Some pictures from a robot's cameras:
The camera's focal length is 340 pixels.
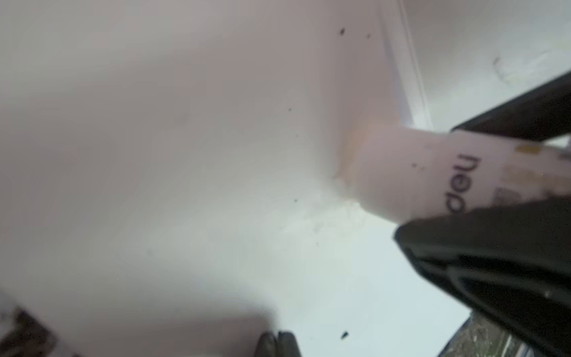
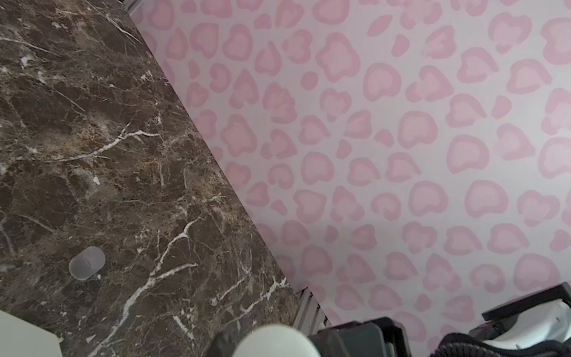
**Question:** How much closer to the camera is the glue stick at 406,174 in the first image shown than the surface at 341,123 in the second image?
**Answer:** 61.3 centimeters

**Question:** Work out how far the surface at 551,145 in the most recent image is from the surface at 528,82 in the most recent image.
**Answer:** 11.0 centimeters

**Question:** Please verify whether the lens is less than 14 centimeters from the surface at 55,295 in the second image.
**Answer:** No

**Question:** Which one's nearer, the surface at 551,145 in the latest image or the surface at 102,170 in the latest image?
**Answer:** The surface at 102,170 in the latest image

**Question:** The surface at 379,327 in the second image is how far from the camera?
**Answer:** 16.5 centimeters

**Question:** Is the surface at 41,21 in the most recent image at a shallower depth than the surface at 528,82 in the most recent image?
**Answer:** Yes

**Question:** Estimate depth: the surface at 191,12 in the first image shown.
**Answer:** 6.9 centimeters

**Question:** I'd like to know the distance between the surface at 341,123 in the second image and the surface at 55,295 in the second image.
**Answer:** 53.5 centimeters

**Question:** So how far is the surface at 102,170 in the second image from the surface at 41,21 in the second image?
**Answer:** 23.7 centimeters

